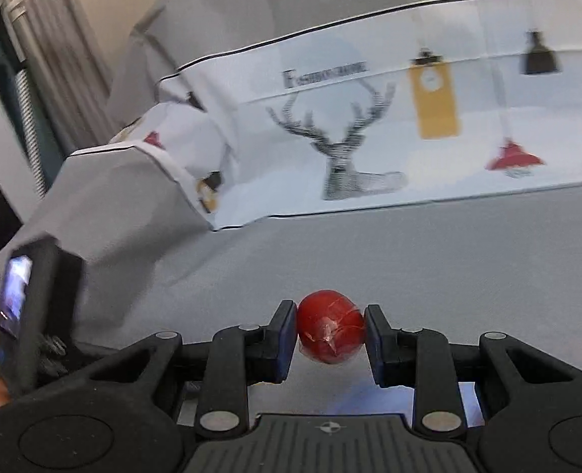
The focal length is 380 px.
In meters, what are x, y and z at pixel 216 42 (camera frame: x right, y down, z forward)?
(-0.129, -0.313, 0.550)

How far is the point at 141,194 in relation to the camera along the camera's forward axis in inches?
18.31

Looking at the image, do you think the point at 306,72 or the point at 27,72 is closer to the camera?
the point at 306,72

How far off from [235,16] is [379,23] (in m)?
0.235

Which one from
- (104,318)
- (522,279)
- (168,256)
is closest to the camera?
(522,279)

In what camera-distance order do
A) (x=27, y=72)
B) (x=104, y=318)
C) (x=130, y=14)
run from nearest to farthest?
(x=104, y=318), (x=27, y=72), (x=130, y=14)

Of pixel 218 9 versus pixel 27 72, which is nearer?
pixel 218 9

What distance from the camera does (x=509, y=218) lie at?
370mm

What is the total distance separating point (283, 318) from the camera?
123mm

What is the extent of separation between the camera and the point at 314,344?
13.7cm

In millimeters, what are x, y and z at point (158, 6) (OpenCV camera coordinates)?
(-254, -412, 564)

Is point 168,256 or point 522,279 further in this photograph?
point 168,256

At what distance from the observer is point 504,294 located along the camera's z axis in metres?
0.304

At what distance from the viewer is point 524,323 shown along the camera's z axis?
0.896ft

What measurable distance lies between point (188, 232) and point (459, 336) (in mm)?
386

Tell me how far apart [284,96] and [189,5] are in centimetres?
24.7

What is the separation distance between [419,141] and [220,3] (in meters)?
0.395

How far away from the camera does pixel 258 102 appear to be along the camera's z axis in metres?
0.561

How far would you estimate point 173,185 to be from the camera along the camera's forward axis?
1.677 ft

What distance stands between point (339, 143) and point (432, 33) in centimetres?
21.7

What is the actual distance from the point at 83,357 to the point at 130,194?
0.314 m

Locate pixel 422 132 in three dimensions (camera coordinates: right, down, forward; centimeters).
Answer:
(18.7, -14.9, 50.3)

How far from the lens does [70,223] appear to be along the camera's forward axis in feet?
1.301
